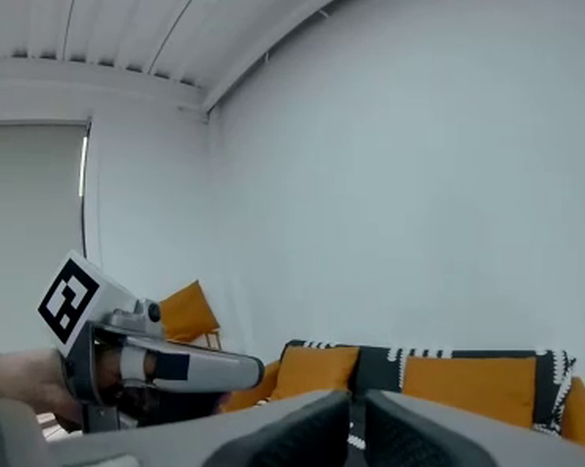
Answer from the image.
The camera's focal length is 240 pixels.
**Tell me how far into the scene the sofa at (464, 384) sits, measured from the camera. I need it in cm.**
63.4cm.

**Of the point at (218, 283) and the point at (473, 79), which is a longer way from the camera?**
The point at (218, 283).

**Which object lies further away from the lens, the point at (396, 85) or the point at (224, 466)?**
The point at (396, 85).

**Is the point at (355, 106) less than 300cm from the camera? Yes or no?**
Yes.

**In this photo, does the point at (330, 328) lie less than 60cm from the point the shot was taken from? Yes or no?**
No.

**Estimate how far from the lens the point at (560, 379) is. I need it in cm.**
42.2cm.

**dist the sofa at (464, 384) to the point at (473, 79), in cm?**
140.2cm.

